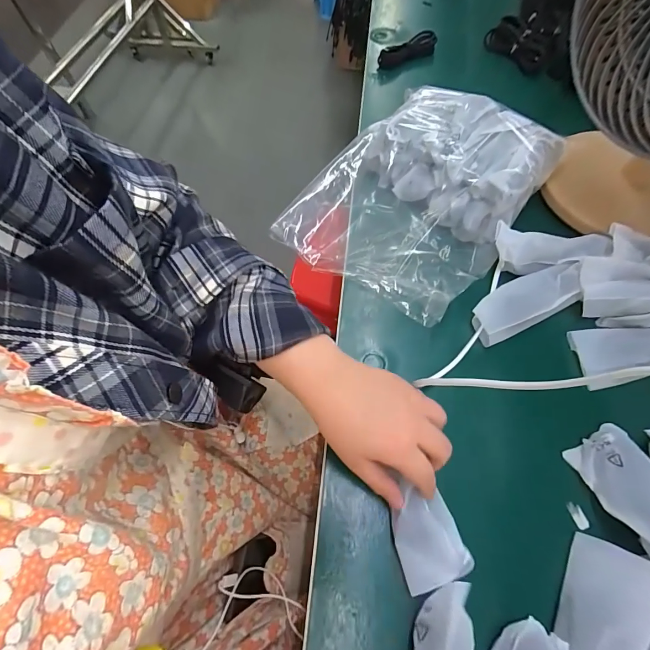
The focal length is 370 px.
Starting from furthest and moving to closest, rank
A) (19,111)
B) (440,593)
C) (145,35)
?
(145,35), (440,593), (19,111)

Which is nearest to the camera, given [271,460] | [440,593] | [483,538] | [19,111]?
[19,111]

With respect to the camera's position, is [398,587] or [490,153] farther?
[490,153]

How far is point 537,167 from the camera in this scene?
0.415 meters

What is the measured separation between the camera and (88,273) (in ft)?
0.595

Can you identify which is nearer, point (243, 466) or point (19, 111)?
point (19, 111)

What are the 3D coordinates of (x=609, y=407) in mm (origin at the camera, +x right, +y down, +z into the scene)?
(261, 75, 335)

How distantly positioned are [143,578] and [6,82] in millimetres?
257

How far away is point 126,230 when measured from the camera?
0.179m

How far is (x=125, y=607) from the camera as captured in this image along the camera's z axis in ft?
0.653

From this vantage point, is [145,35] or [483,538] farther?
[145,35]

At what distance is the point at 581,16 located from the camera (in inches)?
12.49

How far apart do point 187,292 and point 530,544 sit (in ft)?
1.136

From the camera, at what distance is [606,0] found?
0.302 m

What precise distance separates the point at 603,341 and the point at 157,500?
42.3 centimetres

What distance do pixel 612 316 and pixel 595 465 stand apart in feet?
0.509

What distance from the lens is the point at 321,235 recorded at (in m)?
0.412

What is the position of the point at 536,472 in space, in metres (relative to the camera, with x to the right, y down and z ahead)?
(0.191, 0.133, 0.329)

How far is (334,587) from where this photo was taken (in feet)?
0.933

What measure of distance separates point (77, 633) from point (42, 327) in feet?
0.476

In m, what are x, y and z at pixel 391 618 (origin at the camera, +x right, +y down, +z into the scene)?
(0.049, 0.216, 0.268)

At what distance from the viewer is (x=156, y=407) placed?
0.199m

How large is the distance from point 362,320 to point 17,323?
11.39 inches
